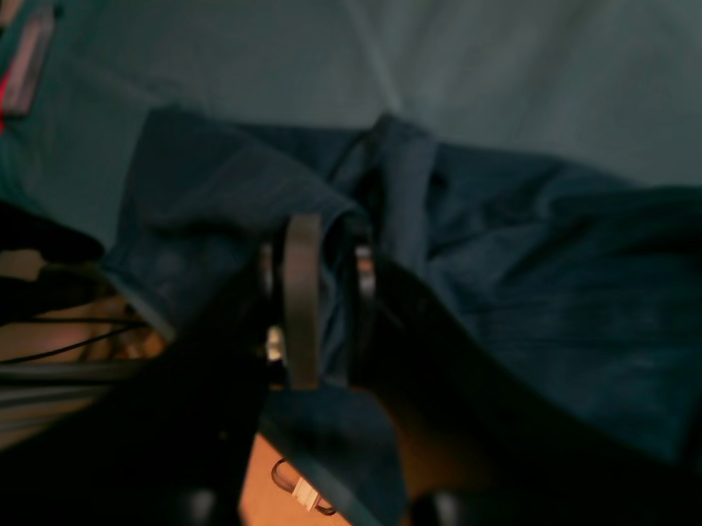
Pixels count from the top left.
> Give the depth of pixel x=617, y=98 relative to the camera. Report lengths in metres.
About 0.191 metres.
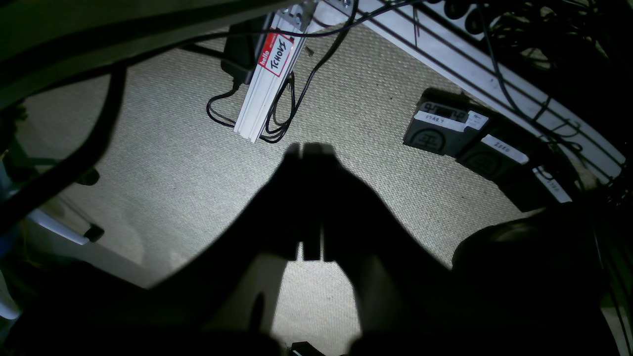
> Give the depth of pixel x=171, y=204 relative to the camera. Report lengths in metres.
About 0.949 metres.
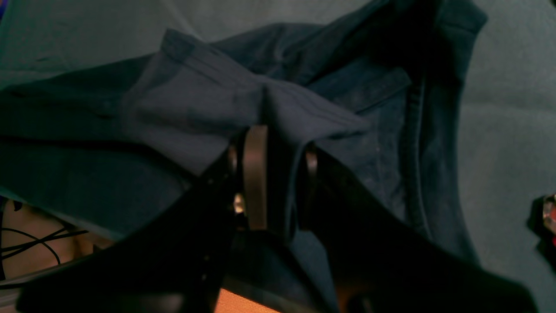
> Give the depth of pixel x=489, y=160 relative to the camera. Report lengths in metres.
About 0.134 metres.
